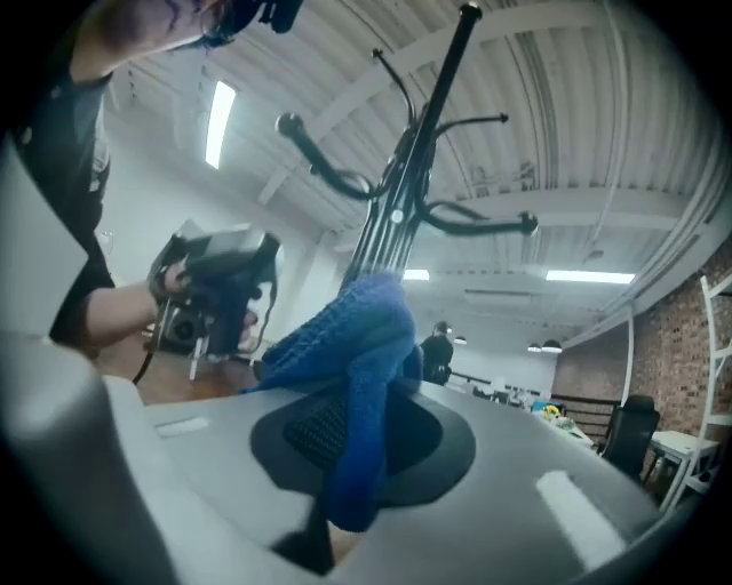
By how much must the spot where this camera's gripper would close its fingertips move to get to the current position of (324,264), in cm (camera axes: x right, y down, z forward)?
(-97.3, -56.3, 347.0)

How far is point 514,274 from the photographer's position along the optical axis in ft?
9.13

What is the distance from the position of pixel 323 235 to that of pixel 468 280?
328.4cm

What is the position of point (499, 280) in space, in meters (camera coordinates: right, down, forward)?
(2.591, -0.159, 2.991)

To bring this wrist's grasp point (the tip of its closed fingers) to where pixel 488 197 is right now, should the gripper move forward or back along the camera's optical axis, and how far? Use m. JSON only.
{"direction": "forward", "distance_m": 1.480}

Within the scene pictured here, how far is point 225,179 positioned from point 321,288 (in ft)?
8.93

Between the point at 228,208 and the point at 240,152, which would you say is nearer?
the point at 240,152

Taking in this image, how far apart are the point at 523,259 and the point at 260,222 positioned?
14.881 ft

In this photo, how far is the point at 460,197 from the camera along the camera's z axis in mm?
1775

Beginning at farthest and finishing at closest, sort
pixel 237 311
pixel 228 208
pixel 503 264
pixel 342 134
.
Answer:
pixel 503 264
pixel 228 208
pixel 342 134
pixel 237 311

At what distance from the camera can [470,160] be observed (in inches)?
51.32

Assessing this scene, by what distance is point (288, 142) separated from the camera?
1.61 m

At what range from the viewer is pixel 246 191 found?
91.74 inches

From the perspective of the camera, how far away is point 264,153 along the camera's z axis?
1.81 meters

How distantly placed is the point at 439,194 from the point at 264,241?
2.28 metres

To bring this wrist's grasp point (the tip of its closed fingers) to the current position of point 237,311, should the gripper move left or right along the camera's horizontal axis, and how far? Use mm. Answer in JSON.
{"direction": "left", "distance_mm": 109}

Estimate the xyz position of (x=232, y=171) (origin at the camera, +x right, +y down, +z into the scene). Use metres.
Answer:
(-2.294, -1.947, 2.083)

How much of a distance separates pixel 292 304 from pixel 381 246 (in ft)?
11.38

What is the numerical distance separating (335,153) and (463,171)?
4.768 feet

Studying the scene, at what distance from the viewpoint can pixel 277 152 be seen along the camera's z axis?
1.78m

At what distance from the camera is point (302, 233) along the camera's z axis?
3203mm

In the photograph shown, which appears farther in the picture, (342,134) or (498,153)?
(342,134)

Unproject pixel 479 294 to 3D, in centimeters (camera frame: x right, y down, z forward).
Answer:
(244.0, 13.0, 346.4)

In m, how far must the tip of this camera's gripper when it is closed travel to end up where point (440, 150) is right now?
1.97

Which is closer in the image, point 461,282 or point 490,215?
point 490,215

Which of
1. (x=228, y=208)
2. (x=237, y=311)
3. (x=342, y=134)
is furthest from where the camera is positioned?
(x=228, y=208)

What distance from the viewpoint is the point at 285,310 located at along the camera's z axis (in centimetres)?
313.9
